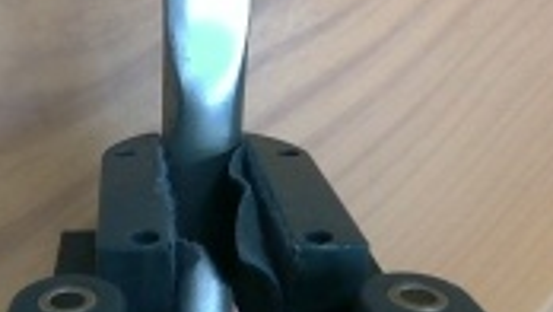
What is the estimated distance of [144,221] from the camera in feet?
0.270

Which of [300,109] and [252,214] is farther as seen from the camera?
[300,109]

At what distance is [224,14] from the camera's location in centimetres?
9.6

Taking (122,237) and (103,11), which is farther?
(103,11)

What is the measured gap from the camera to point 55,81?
0.392 feet

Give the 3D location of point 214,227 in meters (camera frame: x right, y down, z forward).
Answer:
(-0.009, 0.010, 0.100)

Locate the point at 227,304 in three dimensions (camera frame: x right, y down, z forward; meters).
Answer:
(-0.007, 0.022, 0.100)

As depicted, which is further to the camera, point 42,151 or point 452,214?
point 452,214

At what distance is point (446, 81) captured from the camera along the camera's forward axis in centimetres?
16.7

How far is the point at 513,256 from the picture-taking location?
18.0cm

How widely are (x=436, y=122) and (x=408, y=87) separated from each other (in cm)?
1.1

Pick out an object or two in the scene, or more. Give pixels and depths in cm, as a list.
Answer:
- steel table knife (204, 87): 9.8 cm

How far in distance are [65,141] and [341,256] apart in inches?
2.45

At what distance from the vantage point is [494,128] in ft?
0.576

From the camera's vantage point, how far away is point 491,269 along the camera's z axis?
0.176 metres

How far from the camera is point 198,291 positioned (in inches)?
3.81

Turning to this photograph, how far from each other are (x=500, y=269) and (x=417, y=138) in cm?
4.1
